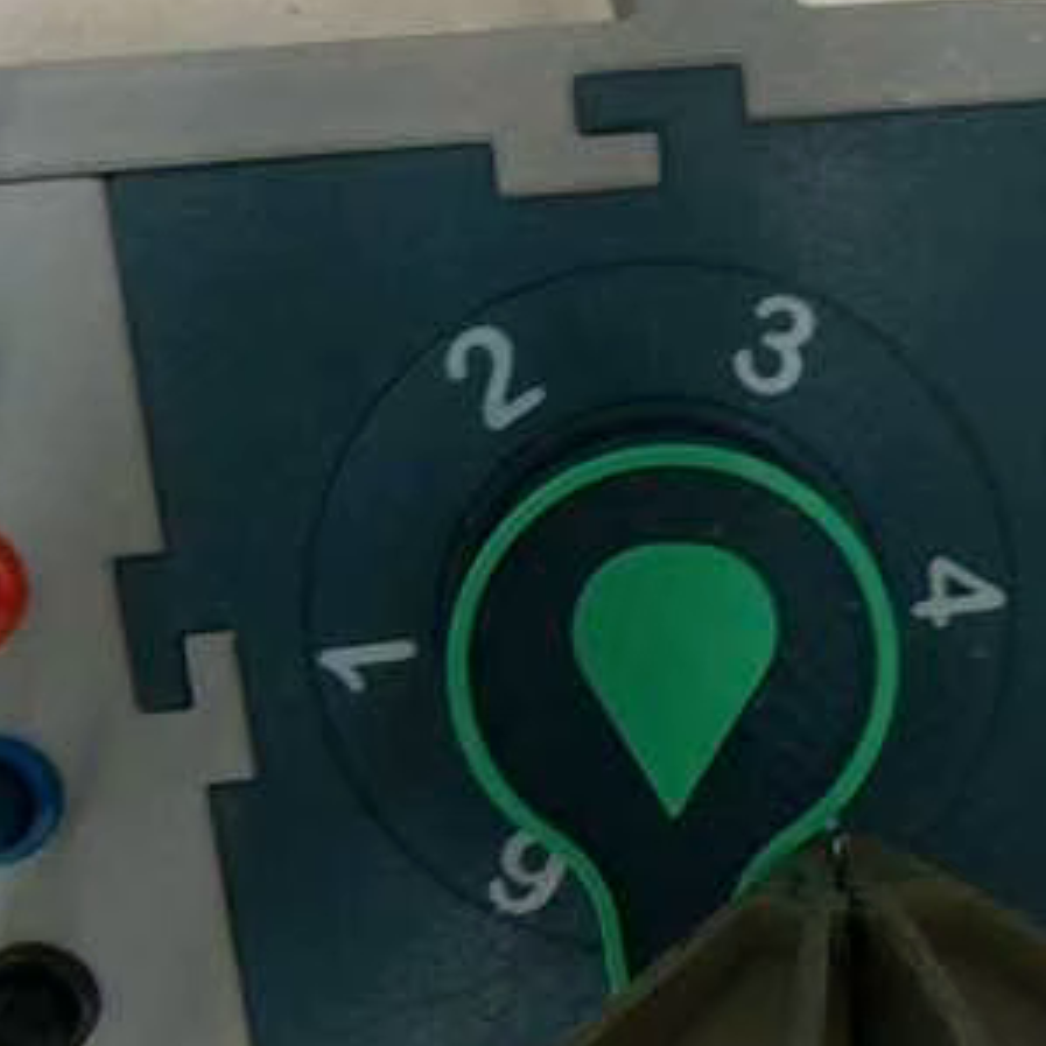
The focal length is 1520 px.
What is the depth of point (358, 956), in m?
0.169
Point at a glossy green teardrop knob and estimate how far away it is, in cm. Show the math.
Position in the image: (676, 655)
Edge pixels: (493, 797), (856, 528)
Size in pixels = √((856 − 493)² + (797 − 528)²) = 452 px
Actual size ≈ 4.3 cm
Depth = focal length × actual size ÷ size in pixels = 1520 × 4.3 ÷ 452 = 14.5 cm
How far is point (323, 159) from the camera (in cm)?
14.9
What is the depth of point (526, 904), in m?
0.169
